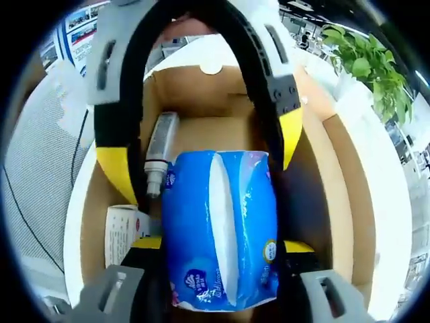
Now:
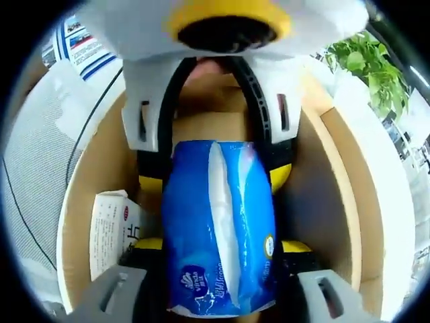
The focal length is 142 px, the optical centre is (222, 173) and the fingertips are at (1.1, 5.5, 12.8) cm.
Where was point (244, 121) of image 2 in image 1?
[247, 126]
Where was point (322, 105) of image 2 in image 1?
[324, 111]
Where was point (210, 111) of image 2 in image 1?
[211, 116]
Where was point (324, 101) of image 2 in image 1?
[327, 106]
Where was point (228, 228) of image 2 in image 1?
[228, 236]
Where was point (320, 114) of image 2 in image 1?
[322, 119]
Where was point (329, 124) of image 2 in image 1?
[330, 129]
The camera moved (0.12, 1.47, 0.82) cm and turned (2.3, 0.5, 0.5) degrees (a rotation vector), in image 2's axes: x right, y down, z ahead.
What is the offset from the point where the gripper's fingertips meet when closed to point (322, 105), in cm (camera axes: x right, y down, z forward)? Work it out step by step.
Match in image 1: (324, 111)
Lens distortion: too large to triangulate
Depth by eye ~ 18.2 cm
Right of the camera ~ 17.5 cm
Down from the camera ~ -11.8 cm
From the fingertips = (right, down, depth) - fingertips = (17.5, -11.8, 18.2) - (1.1, 5.5, 12.8) = (16.4, -17.3, 5.4) cm
Between the fingers? no
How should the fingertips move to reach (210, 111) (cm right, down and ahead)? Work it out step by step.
Match in image 1: (211, 116)
Lens distortion: small
Corrected for the turn = (211, 116) rotated by (-2.3, -0.5, -0.5) degrees = (209, 123)
Disparity in y = 123 - 111 = 12 px
Pixels from centre = 123 - 173 = -50 px
Depth = (focal length * move down - pixels from centre * move ahead) / disparity = (142 * 1.47 - (-50) * 0.82) / 12 = (208.74 - (-41)) / 12 = 249.74 / 12 = 20.8 cm
Right of the camera ~ -1.8 cm
Down from the camera ~ -9.8 cm
From the fingertips = (right, down, depth) - fingertips = (-1.8, -9.8, 20.8) - (1.1, 5.5, 12.8) = (-2.9, -15.3, 8.0) cm
Between the fingers? no
